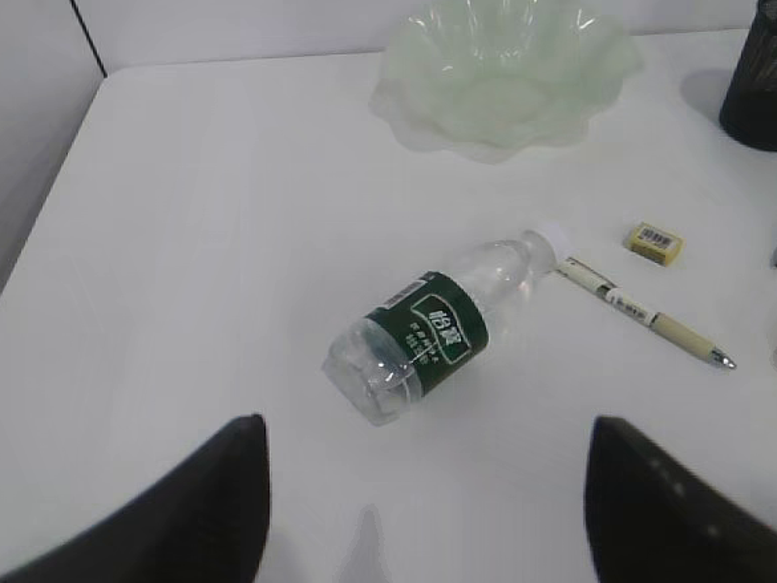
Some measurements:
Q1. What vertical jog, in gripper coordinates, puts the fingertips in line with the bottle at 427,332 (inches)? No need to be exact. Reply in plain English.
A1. For the arm to point straight at the bottle at 427,332, its up/down shift in the tool frame is 3 inches down.

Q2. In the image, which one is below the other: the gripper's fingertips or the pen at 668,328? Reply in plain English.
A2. The gripper's fingertips appear below the pen at 668,328 in the image.

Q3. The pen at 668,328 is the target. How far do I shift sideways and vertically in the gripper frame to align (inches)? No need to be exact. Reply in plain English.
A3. To center the pen at 668,328 on the tool axis, the gripper moves 6 inches right and 4 inches down.

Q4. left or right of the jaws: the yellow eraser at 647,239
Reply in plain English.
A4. The side of the gripper that the yellow eraser at 647,239 is on is the right.

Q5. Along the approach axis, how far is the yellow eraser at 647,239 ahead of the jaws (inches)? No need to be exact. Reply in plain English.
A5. The forward distance from the fingertips along the gripper's pointing direction to the yellow eraser at 647,239 is 14 inches.

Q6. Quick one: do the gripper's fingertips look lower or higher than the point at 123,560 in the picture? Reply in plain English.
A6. In the picture, the gripper's fingertips appear higher than the point at 123,560.

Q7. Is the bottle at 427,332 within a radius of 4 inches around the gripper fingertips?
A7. no

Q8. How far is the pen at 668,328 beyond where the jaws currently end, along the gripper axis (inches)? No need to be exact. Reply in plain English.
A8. The remaining forward travel before the fingers are even with the pen at 668,328 is 11 inches.

